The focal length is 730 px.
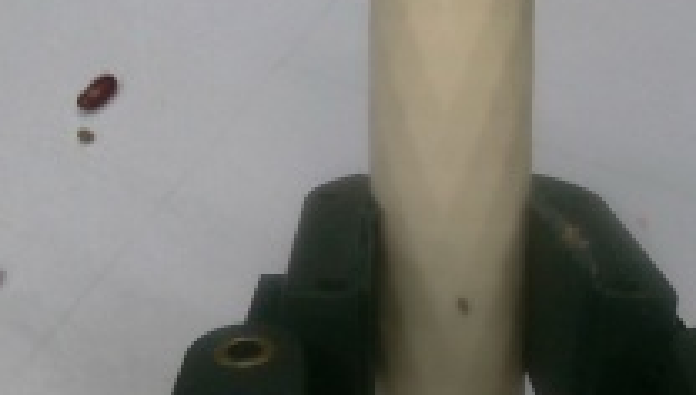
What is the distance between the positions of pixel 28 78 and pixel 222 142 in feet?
0.268

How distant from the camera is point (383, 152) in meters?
0.096

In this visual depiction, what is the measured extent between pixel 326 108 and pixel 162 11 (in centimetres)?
8.6

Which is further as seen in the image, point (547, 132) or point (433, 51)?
point (547, 132)

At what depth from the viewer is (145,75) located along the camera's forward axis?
266 millimetres

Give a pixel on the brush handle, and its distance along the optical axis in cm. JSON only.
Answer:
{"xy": [450, 152], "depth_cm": 9.1}

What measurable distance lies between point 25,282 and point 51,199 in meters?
0.031

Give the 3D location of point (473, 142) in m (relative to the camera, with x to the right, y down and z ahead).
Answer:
(0.016, -0.007, 0.091)

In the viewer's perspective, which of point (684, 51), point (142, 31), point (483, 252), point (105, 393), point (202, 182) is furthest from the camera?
point (142, 31)

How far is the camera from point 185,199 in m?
0.229

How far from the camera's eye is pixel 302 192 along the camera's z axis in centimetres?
22.7

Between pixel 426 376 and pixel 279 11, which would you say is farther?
pixel 279 11

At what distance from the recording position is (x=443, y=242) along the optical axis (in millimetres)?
91

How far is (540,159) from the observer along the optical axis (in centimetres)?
23.0

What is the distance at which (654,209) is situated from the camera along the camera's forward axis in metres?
0.215

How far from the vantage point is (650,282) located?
7.7 centimetres

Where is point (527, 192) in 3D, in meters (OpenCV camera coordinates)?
(0.024, -0.001, 0.095)

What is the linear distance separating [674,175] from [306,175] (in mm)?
116
